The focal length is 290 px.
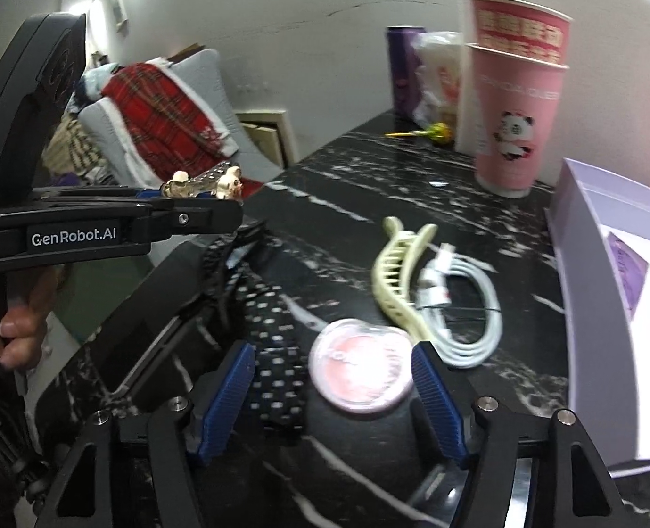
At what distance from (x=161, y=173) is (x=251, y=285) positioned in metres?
0.649

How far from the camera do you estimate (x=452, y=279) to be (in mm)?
180

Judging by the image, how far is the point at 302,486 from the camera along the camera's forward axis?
111 millimetres

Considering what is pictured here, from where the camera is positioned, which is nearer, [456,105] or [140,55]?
[456,105]

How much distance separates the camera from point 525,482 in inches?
3.40

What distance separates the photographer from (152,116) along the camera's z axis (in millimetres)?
594

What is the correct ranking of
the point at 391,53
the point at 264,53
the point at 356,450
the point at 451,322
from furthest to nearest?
1. the point at 264,53
2. the point at 391,53
3. the point at 451,322
4. the point at 356,450

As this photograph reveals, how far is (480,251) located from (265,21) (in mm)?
811

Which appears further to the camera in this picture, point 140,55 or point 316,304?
point 140,55

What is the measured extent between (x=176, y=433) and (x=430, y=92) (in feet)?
1.256

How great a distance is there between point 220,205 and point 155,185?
0.633 m

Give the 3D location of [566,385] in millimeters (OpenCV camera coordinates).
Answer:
(138, 70, 113)

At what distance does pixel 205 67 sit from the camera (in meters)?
0.657

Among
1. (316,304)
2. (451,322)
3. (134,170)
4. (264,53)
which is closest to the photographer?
(451,322)

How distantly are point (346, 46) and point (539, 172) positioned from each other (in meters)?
0.515

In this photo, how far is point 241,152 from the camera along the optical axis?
0.793 metres

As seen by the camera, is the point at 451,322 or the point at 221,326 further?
the point at 221,326

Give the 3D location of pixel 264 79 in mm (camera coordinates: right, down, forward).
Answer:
(-188, -561, 747)

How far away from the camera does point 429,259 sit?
0.641 feet

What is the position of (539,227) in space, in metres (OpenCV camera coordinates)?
(0.182, -0.032, 0.196)

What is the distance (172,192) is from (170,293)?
9.7cm

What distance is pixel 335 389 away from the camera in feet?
0.450

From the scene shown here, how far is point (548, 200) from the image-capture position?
217 mm
